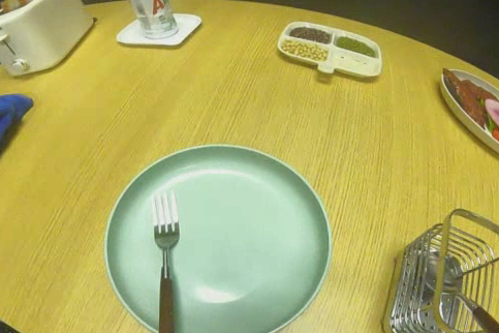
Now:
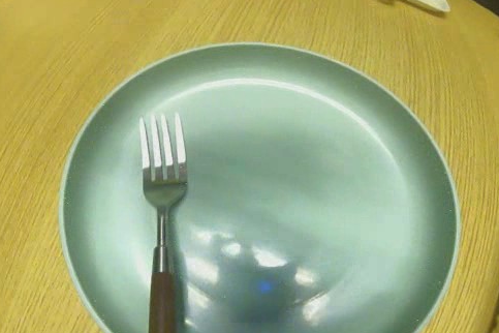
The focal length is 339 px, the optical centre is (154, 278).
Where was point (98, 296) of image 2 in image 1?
[129, 296]
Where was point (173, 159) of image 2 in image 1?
[170, 220]
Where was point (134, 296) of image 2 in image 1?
[151, 296]
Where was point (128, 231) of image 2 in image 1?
[144, 261]
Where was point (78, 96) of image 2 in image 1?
[111, 177]
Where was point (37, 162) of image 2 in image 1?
[86, 220]
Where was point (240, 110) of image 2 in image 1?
[210, 189]
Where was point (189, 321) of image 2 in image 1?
[179, 312]
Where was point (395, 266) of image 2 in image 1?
[302, 275]
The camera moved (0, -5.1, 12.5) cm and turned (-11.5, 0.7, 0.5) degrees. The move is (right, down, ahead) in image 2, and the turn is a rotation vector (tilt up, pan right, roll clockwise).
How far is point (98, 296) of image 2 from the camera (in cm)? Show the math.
Match in image 1: (129, 296)
Lens distortion: small
With the camera's turn undone = (129, 296) rotated by (11.5, -0.7, -0.5) degrees = (124, 228)
Shift in y = 228 − 296 = -68 px
Pixels from centre = 228 − 278 = -50 px
Depth = (focal length × move down − pixels from centre × move ahead) / shift = (339 × (-5.1) − (-50) × 12.5) / (-68) = (-1728.9 − (-625)) / (-68) = -1103.9 / (-68) = 16.2 cm
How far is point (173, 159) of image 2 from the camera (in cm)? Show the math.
Match in image 1: (170, 220)
Lens distortion: too large to triangulate
Depth ≈ 17.5 cm
